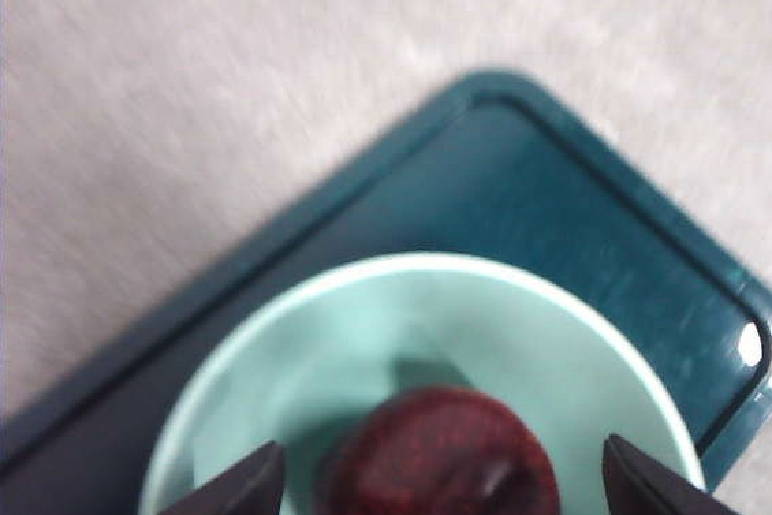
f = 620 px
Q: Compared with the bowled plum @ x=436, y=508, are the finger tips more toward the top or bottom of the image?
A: top
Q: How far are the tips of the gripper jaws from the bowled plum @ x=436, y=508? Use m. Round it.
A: roughly 0.02 m
